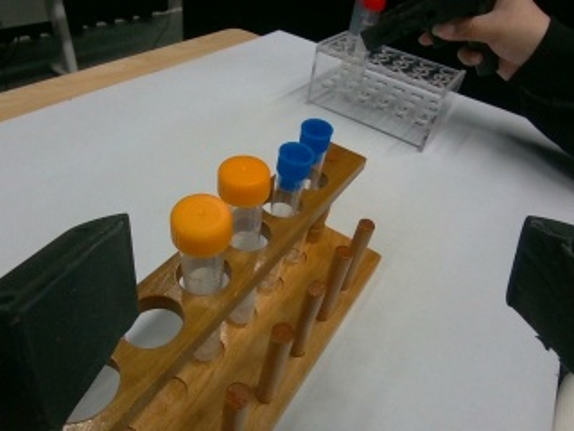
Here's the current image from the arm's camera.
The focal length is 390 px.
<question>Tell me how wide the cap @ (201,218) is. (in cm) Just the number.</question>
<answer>2.0</answer>
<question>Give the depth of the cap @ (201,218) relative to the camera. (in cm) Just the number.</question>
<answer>13.2</answer>
